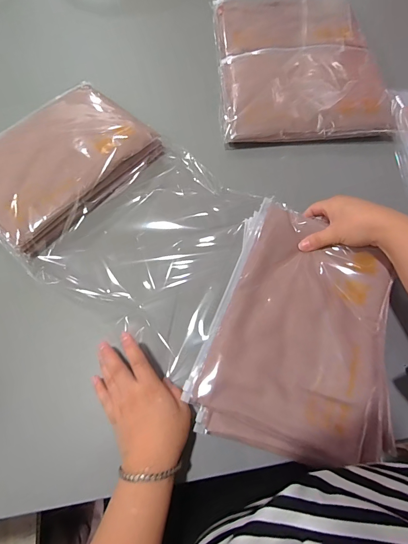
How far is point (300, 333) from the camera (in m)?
0.377
